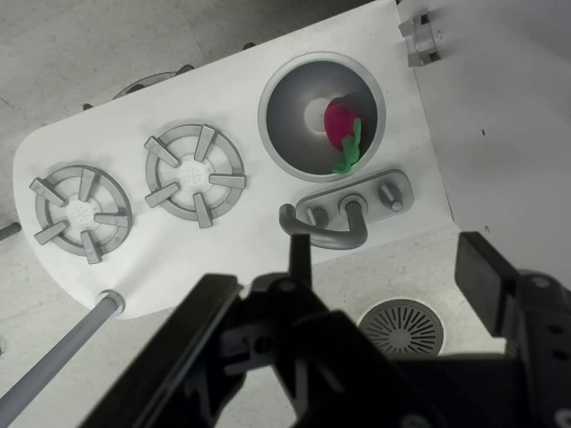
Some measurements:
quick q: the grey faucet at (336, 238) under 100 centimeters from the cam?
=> Yes
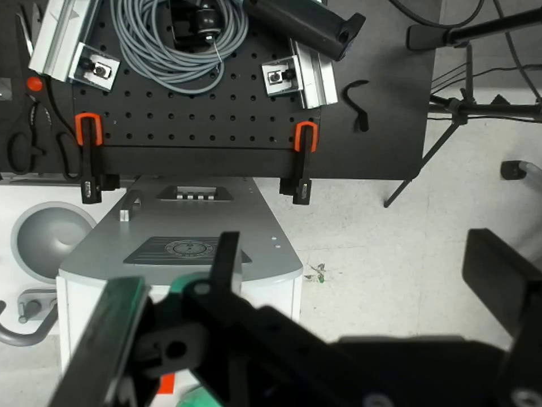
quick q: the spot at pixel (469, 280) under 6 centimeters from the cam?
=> No
